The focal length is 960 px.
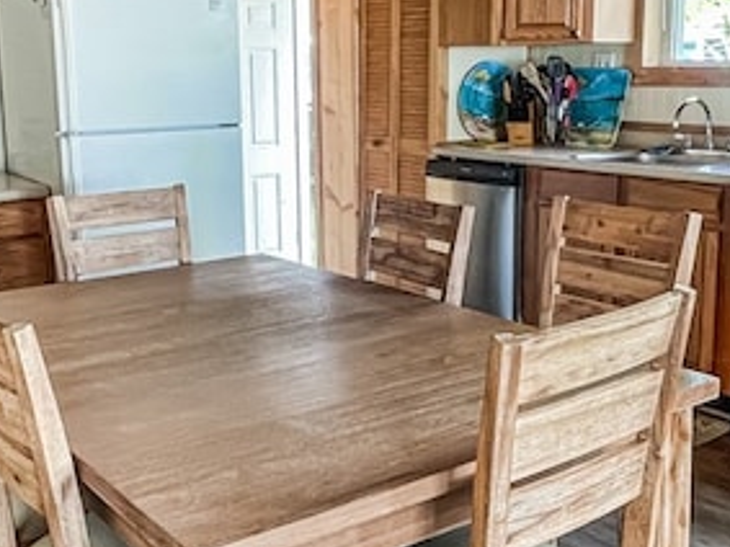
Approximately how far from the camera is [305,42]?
18.1ft

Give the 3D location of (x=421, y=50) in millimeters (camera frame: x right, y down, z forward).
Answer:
(273, -1088, 4663)

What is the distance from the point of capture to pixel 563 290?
85.9 inches

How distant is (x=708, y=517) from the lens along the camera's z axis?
9.17 ft

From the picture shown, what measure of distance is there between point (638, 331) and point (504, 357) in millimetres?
263

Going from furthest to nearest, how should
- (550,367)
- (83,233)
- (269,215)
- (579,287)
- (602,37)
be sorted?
(269,215) > (602,37) > (83,233) > (579,287) > (550,367)

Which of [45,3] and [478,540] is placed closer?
[478,540]

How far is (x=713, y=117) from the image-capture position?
3.98m

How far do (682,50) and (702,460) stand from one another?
1.85 meters

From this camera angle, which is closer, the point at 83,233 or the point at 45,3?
the point at 83,233

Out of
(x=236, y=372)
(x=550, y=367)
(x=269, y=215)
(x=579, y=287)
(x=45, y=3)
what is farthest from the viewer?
(x=269, y=215)

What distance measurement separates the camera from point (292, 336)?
1.96m

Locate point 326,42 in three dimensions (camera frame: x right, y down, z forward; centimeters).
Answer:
(-22, -127, 526)

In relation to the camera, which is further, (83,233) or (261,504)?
(83,233)

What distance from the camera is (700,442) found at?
3336 millimetres

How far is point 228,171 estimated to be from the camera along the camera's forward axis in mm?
3893

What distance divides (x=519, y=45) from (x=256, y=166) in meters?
1.74

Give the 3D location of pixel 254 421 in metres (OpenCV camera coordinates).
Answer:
(-0.17, 0.23, 1.50)

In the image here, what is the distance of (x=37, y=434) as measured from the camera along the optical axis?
1283mm

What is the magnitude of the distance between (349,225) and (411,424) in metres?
3.84

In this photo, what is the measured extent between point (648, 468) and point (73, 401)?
3.02 ft

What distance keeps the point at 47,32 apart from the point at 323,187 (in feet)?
7.35

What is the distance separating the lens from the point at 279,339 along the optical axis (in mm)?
1945
